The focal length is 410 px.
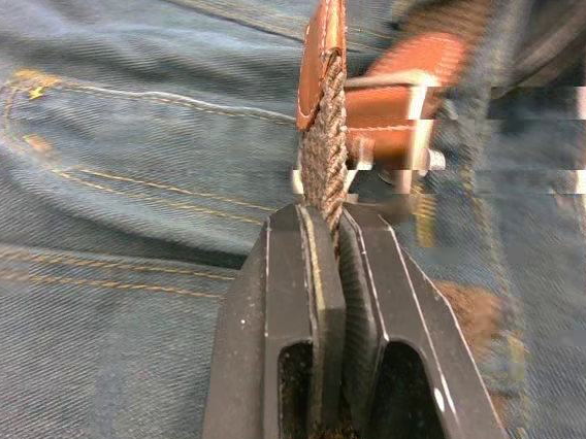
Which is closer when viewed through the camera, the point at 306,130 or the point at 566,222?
the point at 306,130

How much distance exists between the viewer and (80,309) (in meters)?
0.129

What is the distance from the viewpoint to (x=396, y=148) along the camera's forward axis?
0.118 metres

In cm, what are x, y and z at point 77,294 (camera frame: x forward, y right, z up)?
(13.2, -7.0, -2.4)

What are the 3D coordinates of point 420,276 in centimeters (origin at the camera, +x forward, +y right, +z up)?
(6.6, 2.1, -0.9)

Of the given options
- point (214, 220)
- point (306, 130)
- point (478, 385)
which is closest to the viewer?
point (478, 385)

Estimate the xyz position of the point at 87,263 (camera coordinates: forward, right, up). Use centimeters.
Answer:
(13.6, -6.9, -1.5)

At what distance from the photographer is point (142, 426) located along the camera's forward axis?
112 millimetres

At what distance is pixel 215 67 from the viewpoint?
0.180 metres

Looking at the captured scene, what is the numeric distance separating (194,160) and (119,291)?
5.5 cm

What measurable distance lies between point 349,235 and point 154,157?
10.7 centimetres

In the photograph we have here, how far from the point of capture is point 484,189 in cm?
14.6

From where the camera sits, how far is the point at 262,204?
0.144 meters

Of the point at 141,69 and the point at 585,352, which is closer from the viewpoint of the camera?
the point at 585,352

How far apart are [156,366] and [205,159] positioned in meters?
0.075

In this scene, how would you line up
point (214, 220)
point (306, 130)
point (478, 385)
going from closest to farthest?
point (478, 385)
point (306, 130)
point (214, 220)

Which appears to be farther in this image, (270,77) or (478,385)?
(270,77)

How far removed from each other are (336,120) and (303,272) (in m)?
0.037

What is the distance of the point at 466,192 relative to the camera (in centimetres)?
14.4

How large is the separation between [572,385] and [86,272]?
0.158 metres

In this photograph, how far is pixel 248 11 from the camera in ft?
0.675

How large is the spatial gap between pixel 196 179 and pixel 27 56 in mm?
115

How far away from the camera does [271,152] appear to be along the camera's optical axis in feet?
0.512
